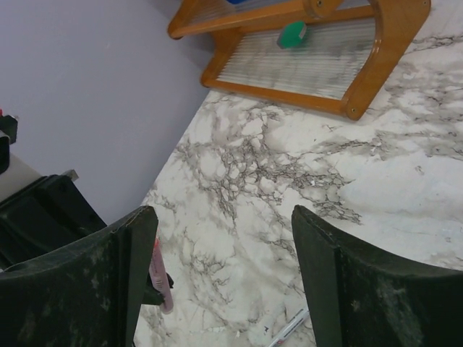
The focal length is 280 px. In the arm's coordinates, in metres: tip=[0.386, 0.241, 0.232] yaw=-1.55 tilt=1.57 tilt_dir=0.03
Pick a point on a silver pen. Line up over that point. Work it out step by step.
Silver pen: pixel (302, 314)
Going straight down, the gripper lands at: (376, 301)
Offset right in the image ≈ -0.083 m
Offset up in the image ≈ 0.003 m
Image right, in the arm's axes = (cos(yaw), sin(yaw)) = (cos(-1.55), sin(-1.55)) = (0.021, -1.000)
Image up, in the arm's axes = (-sin(yaw), cos(yaw)) = (1.000, 0.021)
Move = offset right * image right + offset up * image up = -0.083 * (0.021, -1.000) + 0.003 * (1.000, 0.021) = (0.001, 0.083) m
New position = tip + move = (0.386, 0.241) + (0.001, 0.083) = (0.387, 0.324) m
Distance to move = sqrt(0.001^2 + 0.083^2) = 0.083 m
Already lined up (within 0.02 m)? 0.083 >= 0.02, so no
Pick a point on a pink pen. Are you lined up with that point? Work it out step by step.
Pink pen: pixel (158, 274)
Going straight down, the gripper lands at: (376, 301)
Offset right in the image ≈ -0.087 m
Offset up in the image ≈ -0.004 m
Image right, in the arm's axes = (cos(yaw), sin(yaw)) = (cos(-1.55), sin(-1.55)) = (0.021, -1.000)
Image up, in the arm's axes = (-sin(yaw), cos(yaw)) = (1.000, 0.021)
Move = offset right * image right + offset up * image up = -0.087 * (0.021, -1.000) + (-0.004) * (1.000, 0.021) = (-0.006, 0.087) m
New position = tip + move = (0.386, 0.241) + (-0.006, 0.087) = (0.380, 0.328) m
Distance to move = sqrt((-0.006)^2 + 0.087^2) = 0.087 m
Lined up (within 0.02 m)? 0.087 >= 0.02, so no
